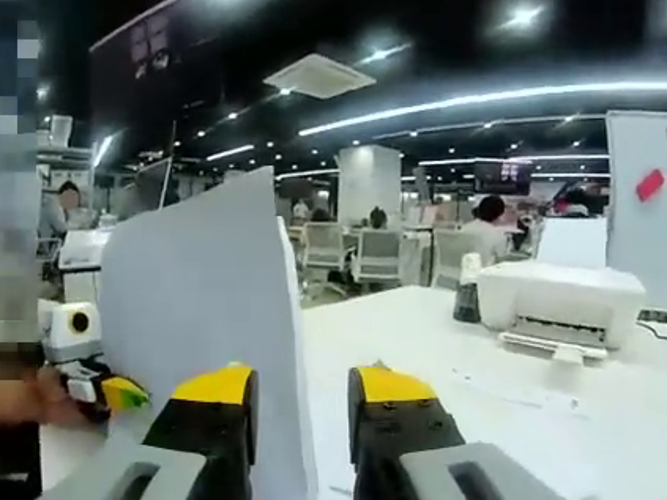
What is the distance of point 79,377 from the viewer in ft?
0.747

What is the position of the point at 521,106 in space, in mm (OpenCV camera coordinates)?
(2835, -2023, 4007)

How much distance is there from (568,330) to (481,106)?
4595mm

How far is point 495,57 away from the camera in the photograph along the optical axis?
9.385ft

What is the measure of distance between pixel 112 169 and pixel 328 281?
354.2 cm

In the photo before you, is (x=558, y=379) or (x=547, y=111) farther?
(x=547, y=111)

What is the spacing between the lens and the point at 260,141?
5295mm

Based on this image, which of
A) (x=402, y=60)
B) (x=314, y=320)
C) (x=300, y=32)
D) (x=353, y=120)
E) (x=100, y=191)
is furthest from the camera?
(x=353, y=120)

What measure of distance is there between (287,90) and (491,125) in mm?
3326

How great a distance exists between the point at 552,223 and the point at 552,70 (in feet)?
10.972

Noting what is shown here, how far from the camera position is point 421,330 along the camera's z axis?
0.765 m

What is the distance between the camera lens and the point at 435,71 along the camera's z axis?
10.988ft

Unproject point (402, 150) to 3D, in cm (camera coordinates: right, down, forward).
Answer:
(130.8, -181.1, 586.2)

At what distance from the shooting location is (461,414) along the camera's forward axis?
1.327 feet

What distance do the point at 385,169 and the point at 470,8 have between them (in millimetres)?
3585

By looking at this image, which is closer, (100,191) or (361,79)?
(361,79)

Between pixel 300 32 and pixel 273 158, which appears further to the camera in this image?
pixel 273 158

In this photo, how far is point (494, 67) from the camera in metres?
3.047

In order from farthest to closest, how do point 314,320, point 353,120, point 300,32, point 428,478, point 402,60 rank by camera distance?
point 353,120
point 402,60
point 300,32
point 314,320
point 428,478

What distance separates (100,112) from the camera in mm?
790

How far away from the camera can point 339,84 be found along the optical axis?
337.0 centimetres

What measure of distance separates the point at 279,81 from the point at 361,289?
8.144 feet

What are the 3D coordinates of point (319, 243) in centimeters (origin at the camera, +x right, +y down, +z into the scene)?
(-16.8, -7.4, 394.0)
